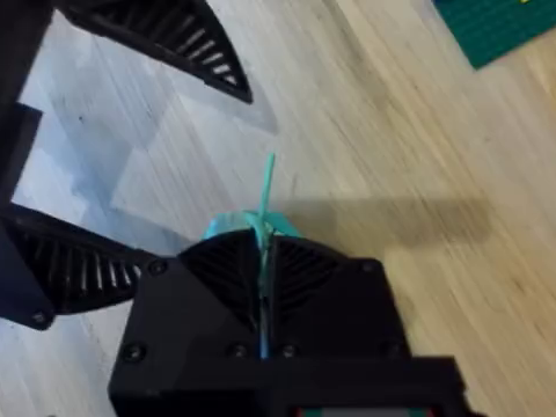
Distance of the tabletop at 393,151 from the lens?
~0.302 m
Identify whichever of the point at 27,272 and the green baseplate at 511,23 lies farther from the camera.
the green baseplate at 511,23
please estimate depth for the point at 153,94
~0.316 m
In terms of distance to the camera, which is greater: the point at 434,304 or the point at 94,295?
the point at 434,304
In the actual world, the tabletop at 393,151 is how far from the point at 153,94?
~0.182 m
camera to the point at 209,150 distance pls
~0.311 m
